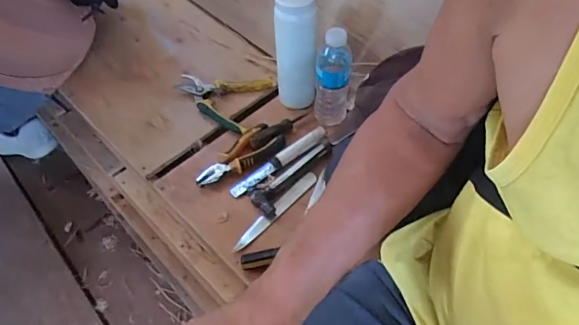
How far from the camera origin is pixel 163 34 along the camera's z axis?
91.1 cm

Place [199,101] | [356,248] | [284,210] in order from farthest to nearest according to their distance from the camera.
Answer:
[199,101]
[284,210]
[356,248]

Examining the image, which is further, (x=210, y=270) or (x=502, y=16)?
(x=210, y=270)

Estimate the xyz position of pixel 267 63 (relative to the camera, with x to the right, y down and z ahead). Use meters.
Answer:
(-0.043, -0.190, 0.833)

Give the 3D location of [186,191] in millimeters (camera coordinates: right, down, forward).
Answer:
(-162, 45, 684)

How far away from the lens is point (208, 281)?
0.677 m

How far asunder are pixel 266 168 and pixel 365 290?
0.289 m

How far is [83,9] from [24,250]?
52.8 cm

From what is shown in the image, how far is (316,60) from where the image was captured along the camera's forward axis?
676mm

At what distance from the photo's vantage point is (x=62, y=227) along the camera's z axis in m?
1.002

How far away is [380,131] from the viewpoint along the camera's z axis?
0.396 m

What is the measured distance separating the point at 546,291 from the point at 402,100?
0.610 feet

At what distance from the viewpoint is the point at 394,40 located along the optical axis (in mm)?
666

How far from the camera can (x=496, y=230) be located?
12.55 inches

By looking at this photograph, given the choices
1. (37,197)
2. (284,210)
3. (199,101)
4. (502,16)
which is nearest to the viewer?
(502,16)

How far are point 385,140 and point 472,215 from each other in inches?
3.76

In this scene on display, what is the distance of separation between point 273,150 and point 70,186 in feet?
2.068

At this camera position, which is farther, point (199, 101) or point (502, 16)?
point (199, 101)

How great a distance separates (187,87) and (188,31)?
173 mm

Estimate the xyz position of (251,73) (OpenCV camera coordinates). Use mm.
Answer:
(-74, -172, 840)

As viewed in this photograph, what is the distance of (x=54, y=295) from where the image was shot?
2.898 ft

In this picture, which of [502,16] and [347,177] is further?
[347,177]

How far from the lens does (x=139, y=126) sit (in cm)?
77.1
